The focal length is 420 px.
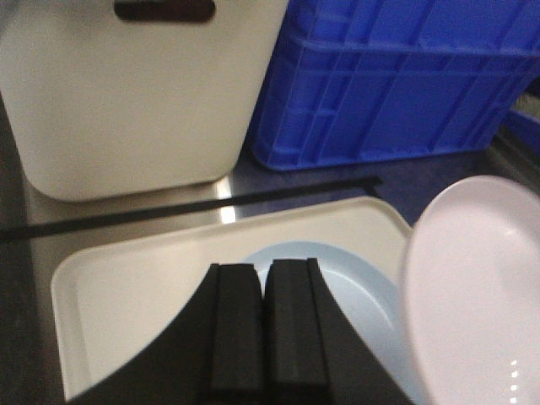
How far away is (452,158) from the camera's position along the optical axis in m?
0.638

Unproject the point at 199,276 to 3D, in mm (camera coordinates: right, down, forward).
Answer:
(-56, 85, 385)

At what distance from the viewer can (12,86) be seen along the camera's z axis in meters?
0.318

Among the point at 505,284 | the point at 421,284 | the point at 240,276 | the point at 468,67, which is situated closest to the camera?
the point at 240,276

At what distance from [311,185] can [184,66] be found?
233 millimetres

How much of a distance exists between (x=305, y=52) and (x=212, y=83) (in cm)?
10.3

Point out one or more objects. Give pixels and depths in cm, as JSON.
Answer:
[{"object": "tray", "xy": [153, 270], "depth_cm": 37.9}, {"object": "light blue plate", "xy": [354, 288], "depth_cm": 40.6}]

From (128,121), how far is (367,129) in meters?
0.303

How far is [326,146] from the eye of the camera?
536 millimetres

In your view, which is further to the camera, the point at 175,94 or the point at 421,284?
the point at 175,94

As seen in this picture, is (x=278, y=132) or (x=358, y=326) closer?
(x=358, y=326)

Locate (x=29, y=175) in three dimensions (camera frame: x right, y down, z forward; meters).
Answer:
(-0.216, -0.009, 0.392)

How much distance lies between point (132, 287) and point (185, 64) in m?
0.196

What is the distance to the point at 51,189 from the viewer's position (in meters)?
0.400

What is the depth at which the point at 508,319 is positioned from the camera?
280 mm

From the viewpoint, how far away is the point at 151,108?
369 mm

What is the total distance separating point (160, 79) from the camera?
13.84 inches

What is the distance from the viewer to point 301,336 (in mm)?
81
